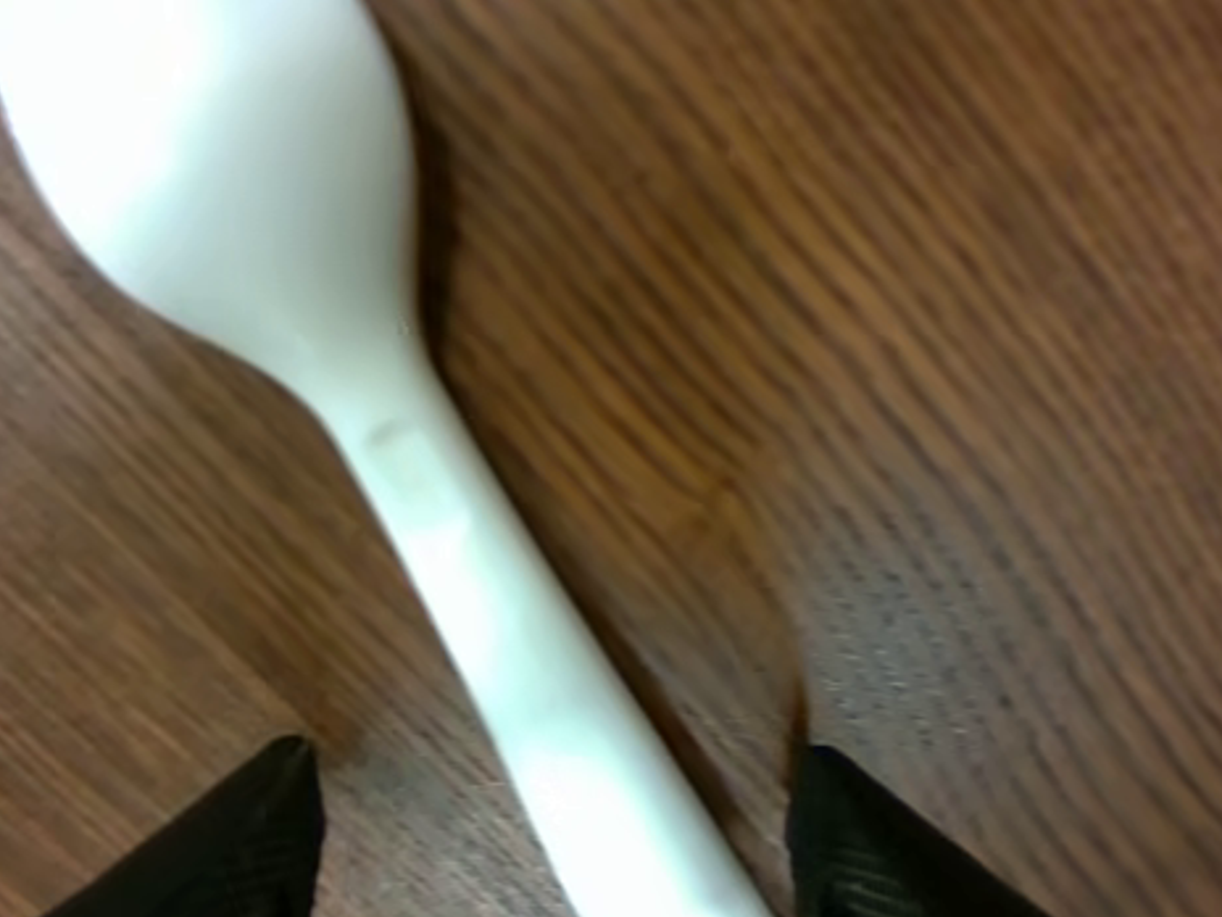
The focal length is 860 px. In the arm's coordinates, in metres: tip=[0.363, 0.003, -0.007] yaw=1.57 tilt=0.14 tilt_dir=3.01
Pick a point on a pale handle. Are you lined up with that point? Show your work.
Pale handle: pixel (657, 884)
Going straight down, the gripper lands at: (551, 774)
Error right in the picture ~ 0.012 m
Error up in the picture ~ -0.013 m
Picture right, in the arm's axes = (cos(yaw), sin(yaw)) = (cos(1.57), sin(1.57)) = (0.001, 1.000)
Picture up, in the arm's axes = (-sin(yaw), cos(yaw)) = (-1.000, 0.001)
Move = error right * picture right + error up * picture up = 0.012 * (0.001, 1.000) + (-0.013) * (-1.000, 0.001) = (0.013, 0.012) m
Target = tip + move = (0.363, 0.003) + (0.013, 0.012) = (0.376, 0.015) m
Length of the move = sqrt(0.013**2 + 0.012**2) = 0.018 m
Lined up (within 0.02 m)? 0.018 < 0.02, so yes
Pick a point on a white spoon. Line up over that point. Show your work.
White spoon: pixel (201, 106)
Going straight down, the gripper lands at: (551, 774)
Error right in the picture ~ -0.032 m
Error up in the picture ~ 0.070 m
Picture right, in the arm's axes = (cos(yaw), sin(yaw)) = (cos(1.57), sin(1.57)) = (0.001, 1.000)
Picture up, in the arm's axes = (-sin(yaw), cos(yaw)) = (-1.000, 0.001)
Move = error right * picture right + error up * picture up = -0.032 * (0.001, 1.000) + 0.070 * (-1.000, 0.001) = (-0.070, -0.032) m
Target = tip + move = (0.363, 0.003) + (-0.070, -0.032) = (0.293, -0.029) m
Length of the move = sqrt((-0.070)**2 + (-0.032)**2) = 0.077 m
Lined up to begin with (within 0.02 m)? 0.077 >= 0.02, so no
